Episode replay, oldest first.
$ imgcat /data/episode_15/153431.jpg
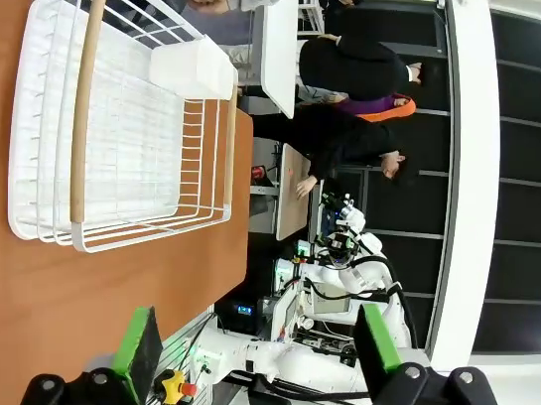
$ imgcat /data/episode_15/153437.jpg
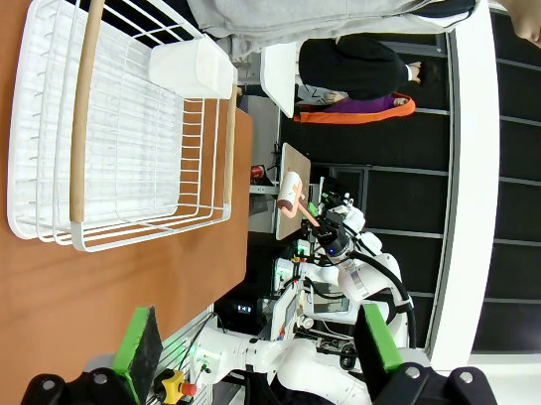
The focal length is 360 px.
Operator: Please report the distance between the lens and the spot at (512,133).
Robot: 308.0 centimetres
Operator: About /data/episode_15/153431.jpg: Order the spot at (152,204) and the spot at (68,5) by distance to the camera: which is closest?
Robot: the spot at (68,5)
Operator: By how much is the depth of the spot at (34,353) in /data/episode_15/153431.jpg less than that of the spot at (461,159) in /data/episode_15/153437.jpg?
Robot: 277.6 centimetres
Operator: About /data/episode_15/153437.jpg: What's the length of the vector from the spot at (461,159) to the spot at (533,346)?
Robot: 233.0 centimetres
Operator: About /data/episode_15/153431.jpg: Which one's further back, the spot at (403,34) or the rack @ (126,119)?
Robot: the spot at (403,34)
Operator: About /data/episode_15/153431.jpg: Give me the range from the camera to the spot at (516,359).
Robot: 307.8 centimetres
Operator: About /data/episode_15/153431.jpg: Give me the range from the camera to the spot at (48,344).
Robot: 40.4 centimetres
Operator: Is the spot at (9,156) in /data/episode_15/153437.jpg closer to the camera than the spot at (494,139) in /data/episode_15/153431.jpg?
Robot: yes
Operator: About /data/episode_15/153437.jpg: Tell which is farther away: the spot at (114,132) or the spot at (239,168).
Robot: the spot at (239,168)
